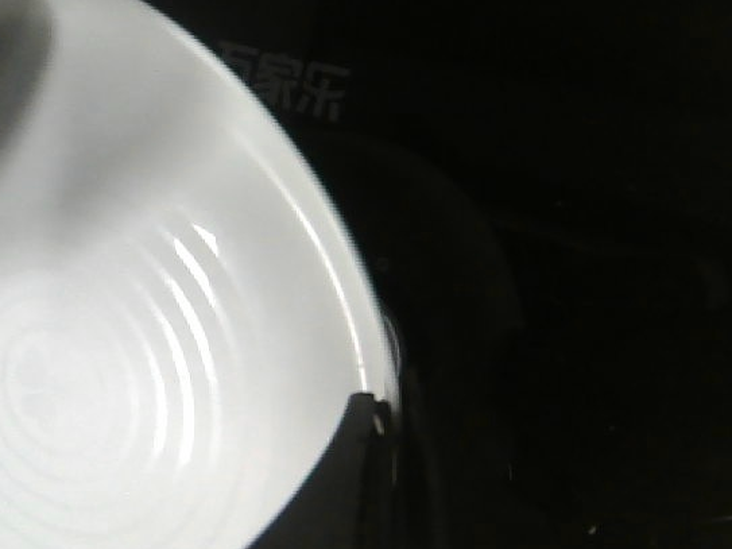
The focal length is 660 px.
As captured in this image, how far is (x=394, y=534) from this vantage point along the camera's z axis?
0.08m

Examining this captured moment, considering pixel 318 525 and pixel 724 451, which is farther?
pixel 724 451

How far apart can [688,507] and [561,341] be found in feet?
0.15

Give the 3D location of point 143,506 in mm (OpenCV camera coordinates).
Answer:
(-42, 44, 130)

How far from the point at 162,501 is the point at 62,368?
0.107 ft

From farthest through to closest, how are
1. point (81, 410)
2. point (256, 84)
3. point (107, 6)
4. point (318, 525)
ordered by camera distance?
point (256, 84) > point (81, 410) > point (107, 6) > point (318, 525)

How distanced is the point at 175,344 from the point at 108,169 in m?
0.04

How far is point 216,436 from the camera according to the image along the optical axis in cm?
12.9

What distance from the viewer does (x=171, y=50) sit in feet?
0.37

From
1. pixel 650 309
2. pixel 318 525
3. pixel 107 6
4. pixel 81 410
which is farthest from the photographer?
pixel 650 309

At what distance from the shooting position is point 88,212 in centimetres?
13.2

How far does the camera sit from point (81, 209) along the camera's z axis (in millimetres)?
132

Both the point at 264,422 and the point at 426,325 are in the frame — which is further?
the point at 426,325

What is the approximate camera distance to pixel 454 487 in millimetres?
84

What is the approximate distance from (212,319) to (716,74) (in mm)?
125

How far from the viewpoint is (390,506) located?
78 millimetres

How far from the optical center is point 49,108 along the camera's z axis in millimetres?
126

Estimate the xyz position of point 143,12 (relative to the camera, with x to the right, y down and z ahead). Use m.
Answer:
(-0.037, -0.043, 0.111)

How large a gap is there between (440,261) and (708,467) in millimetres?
77

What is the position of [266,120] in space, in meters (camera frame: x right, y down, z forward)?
(-0.017, -0.027, 0.115)

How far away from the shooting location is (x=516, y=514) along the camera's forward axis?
0.14m

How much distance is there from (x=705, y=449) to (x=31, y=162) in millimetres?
156

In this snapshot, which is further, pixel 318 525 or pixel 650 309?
pixel 650 309
